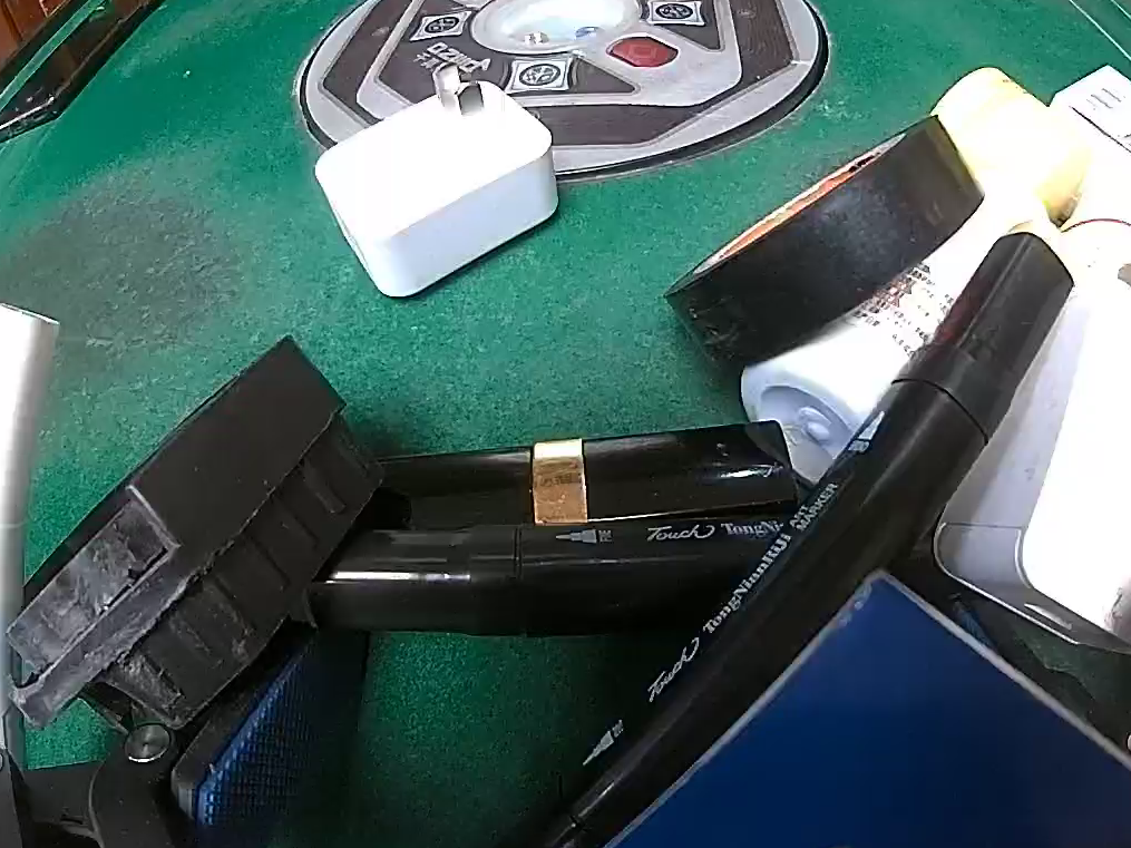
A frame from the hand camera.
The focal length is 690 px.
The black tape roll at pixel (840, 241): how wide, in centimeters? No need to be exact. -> about 2 cm
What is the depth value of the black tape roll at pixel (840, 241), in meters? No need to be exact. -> about 0.10 m
